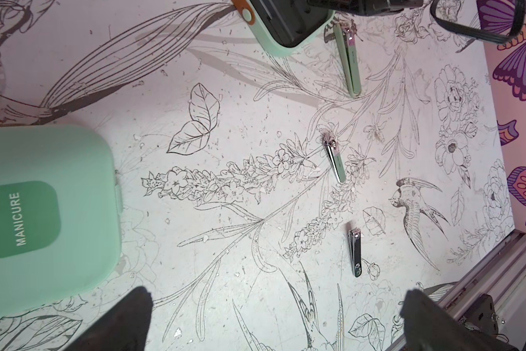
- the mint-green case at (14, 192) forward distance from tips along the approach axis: 7.4 centimeters
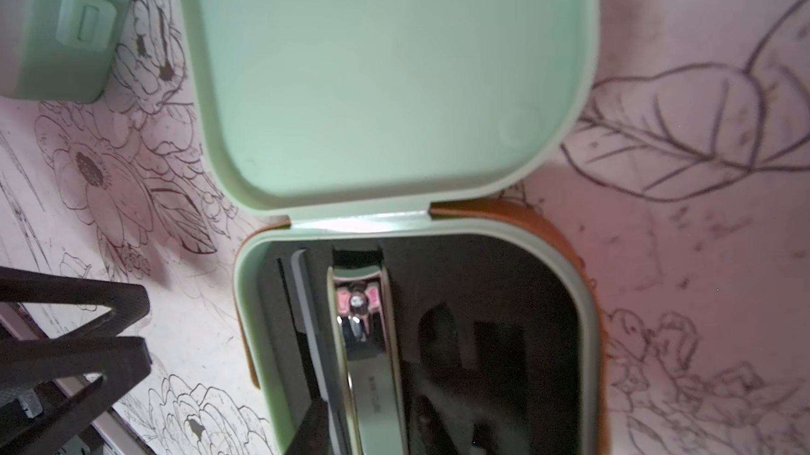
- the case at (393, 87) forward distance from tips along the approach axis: 1.8 centimeters
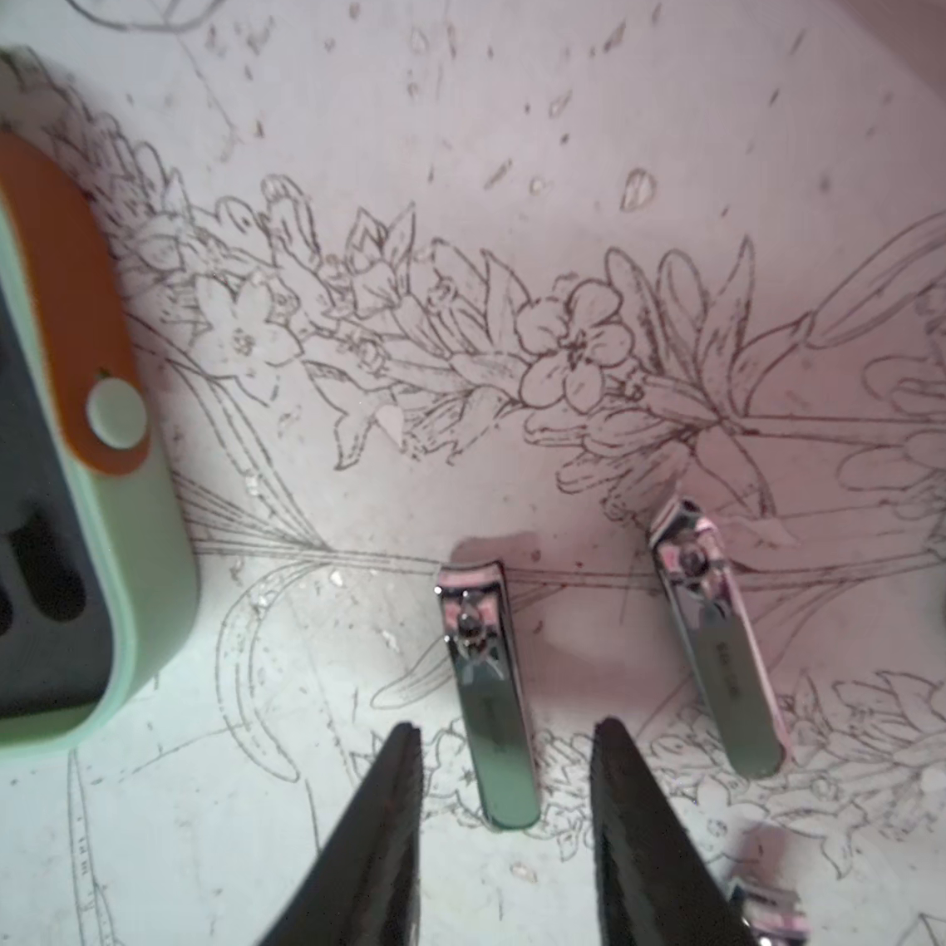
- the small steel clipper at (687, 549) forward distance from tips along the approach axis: 1.4 centimeters
